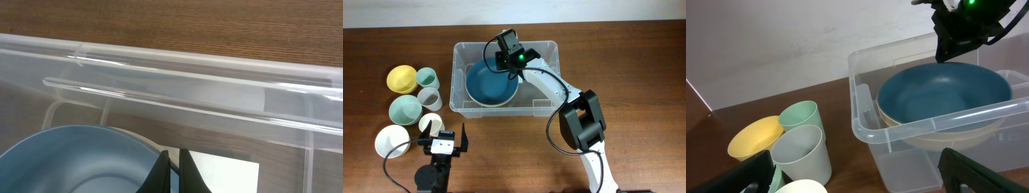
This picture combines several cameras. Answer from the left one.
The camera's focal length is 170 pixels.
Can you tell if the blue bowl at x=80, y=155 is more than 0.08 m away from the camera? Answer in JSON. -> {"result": true}
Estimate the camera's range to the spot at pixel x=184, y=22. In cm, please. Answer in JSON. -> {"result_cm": 21.1}
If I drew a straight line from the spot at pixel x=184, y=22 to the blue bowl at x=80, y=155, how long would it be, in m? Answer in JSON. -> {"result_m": 0.181}
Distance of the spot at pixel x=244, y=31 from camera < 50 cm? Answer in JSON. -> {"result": true}
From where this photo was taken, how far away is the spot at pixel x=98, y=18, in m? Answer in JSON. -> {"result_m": 0.234}
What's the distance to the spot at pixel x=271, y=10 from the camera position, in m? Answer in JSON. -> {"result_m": 0.195}
